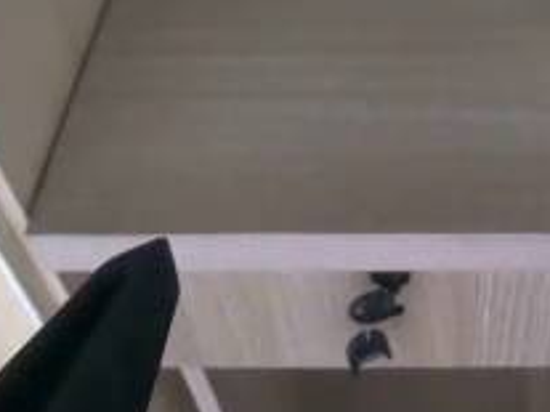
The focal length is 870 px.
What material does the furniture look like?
Wood
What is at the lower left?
It is a black, tapered gripper finger.
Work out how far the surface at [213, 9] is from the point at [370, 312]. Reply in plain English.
Looks like 0.215 m.
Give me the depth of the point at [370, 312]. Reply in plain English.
0.501 m, roughly.
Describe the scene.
A piece of light wood-grain furniture is seen up close, with a flat, empty shelf on top and a pale panel below its front edge. Small dark fittings stick out near the middle of the panel. A black, pointed gripper finger reaches in from the lower left.
